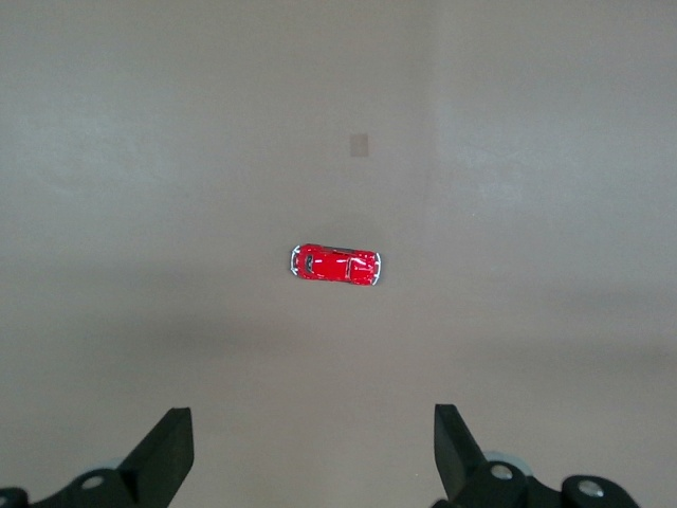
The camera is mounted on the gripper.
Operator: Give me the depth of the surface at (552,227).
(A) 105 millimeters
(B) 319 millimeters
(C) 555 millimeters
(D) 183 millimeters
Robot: C
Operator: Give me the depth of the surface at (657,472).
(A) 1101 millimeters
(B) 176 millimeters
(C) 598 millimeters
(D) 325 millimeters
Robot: C
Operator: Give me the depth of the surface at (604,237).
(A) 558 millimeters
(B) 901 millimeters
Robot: A
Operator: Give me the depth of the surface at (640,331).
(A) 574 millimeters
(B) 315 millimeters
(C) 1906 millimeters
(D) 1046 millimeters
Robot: A
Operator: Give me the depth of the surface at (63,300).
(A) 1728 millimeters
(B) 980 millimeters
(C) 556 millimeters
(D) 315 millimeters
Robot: C
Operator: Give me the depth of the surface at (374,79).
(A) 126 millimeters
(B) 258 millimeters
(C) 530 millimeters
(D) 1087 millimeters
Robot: C
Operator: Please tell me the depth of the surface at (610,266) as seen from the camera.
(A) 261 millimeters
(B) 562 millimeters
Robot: B
